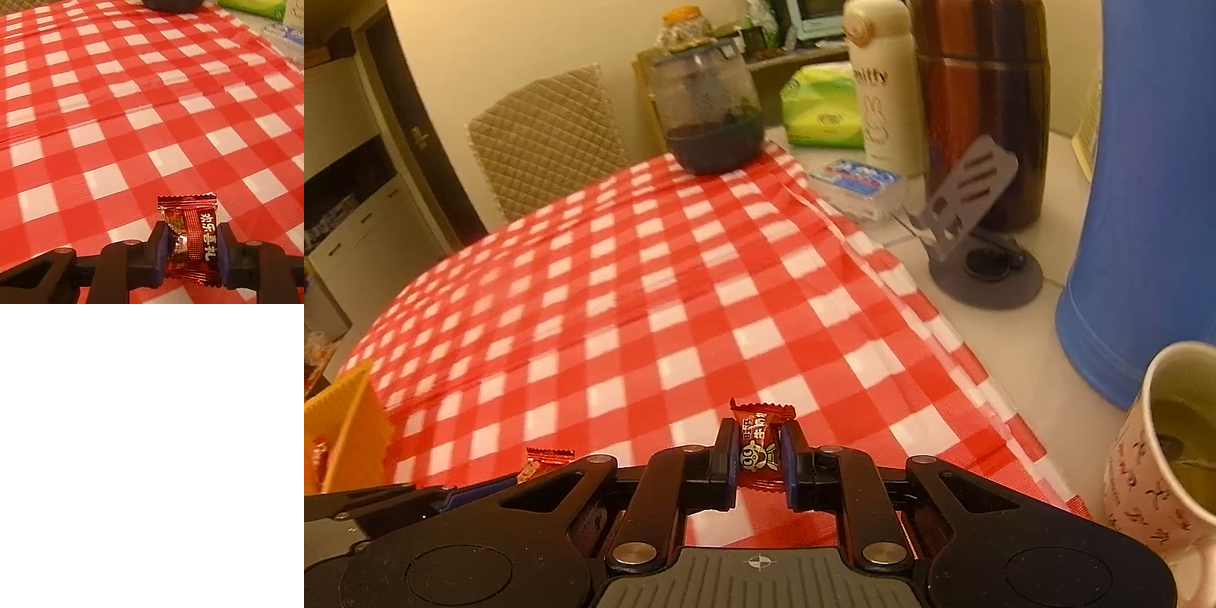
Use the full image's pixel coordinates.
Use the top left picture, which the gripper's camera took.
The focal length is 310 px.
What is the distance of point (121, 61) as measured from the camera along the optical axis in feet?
1.201

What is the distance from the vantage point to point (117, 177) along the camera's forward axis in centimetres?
24.1

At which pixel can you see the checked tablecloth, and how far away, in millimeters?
(102,89), 323 millimeters

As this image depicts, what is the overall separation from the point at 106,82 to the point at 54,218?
173mm

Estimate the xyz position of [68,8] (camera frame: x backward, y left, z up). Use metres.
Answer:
(-0.513, 0.159, 0.258)

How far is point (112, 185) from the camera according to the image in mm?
235

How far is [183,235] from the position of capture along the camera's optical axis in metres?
0.146

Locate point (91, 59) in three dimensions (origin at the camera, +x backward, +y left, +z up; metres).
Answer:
(-0.372, 0.078, 0.115)

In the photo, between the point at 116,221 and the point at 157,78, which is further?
the point at 157,78

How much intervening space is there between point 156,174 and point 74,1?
1.511 feet

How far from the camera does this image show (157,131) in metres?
0.276

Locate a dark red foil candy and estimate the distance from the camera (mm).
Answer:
[192, 244], 141 mm

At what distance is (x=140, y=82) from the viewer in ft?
1.081

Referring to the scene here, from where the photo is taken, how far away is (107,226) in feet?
0.689

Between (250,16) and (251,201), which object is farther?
(250,16)

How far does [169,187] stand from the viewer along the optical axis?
0.234m

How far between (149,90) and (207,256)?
8.54 inches

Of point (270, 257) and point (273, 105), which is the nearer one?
point (270, 257)

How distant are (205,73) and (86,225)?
0.219 metres
